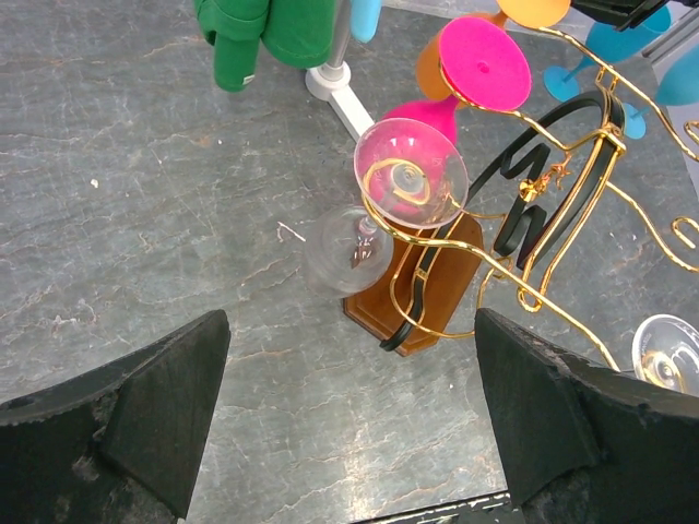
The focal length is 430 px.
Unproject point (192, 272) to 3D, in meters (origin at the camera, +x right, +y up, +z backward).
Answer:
(-0.177, -0.012, -0.460)

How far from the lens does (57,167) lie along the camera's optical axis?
44.9 cm

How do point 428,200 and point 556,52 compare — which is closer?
point 428,200

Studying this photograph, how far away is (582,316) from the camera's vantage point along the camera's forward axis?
603mm

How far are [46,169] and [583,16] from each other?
34.09 inches

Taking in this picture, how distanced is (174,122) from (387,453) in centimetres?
45.3

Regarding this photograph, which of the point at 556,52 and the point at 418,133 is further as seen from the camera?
the point at 556,52

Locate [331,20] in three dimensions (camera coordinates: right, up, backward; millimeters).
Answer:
(-20, 191, -336)

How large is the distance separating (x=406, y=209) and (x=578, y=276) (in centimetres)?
49.3

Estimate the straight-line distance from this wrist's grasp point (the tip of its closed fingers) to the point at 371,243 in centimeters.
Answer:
17.6

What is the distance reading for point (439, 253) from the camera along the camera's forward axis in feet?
1.777

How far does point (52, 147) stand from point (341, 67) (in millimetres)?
347

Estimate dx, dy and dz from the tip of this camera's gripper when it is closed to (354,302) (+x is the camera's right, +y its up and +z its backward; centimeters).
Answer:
(0.0, -2.9, -34.6)

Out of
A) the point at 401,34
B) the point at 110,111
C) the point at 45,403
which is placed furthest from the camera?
the point at 401,34

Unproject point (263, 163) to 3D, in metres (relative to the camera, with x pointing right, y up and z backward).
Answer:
(-0.113, 0.120, -0.522)

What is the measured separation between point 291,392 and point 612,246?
536 millimetres

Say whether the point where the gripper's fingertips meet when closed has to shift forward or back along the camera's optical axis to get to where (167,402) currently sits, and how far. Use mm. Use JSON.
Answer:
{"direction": "back", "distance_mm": 49}

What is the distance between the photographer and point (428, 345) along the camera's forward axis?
0.510 m

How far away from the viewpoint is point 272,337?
465mm

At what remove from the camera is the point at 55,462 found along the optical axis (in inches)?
2.48

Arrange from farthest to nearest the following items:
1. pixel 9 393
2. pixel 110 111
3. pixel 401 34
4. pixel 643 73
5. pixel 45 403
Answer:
pixel 643 73 → pixel 401 34 → pixel 110 111 → pixel 9 393 → pixel 45 403

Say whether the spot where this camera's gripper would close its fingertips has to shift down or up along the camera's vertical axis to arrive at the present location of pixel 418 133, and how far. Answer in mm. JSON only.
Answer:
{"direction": "up", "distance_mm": 93}

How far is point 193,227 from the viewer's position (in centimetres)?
47.4

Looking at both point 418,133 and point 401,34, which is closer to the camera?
point 418,133

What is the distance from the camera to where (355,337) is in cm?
49.3

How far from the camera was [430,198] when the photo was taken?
0.789 ft

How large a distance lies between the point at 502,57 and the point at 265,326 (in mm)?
340
